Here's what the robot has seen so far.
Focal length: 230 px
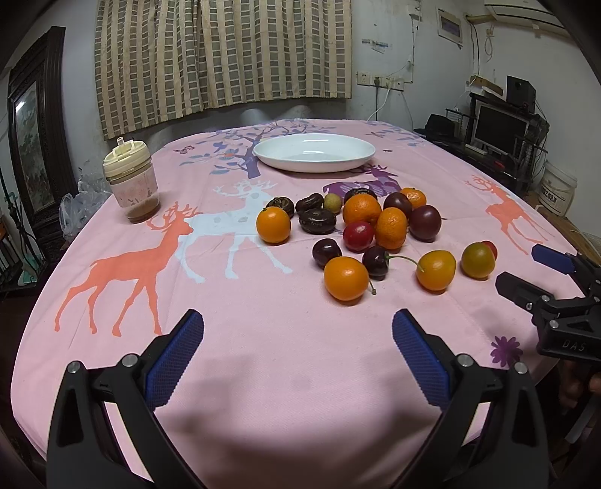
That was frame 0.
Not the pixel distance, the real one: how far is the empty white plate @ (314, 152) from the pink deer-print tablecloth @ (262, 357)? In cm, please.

46.7 centimetres

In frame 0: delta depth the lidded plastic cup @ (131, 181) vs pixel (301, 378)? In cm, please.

12.9 centimetres

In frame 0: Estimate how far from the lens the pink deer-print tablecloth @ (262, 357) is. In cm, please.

15.2 centimetres

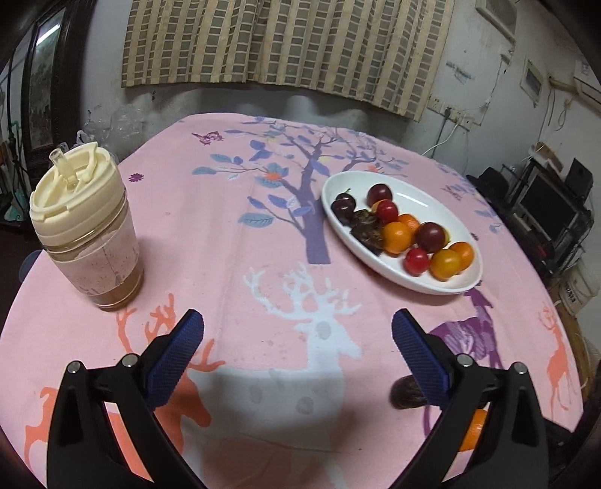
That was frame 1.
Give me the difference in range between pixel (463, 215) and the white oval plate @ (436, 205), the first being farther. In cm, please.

6.5 centimetres

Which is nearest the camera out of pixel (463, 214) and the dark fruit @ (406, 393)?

the dark fruit @ (406, 393)

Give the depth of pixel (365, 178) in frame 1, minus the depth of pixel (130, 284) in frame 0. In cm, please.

16.8 centimetres

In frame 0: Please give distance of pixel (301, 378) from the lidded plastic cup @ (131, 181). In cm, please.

33.7 centimetres

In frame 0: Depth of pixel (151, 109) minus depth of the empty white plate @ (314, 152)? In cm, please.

40.2 centimetres

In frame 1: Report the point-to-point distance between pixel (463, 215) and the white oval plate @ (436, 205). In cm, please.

14.3 centimetres

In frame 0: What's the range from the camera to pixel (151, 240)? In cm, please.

26.8 centimetres

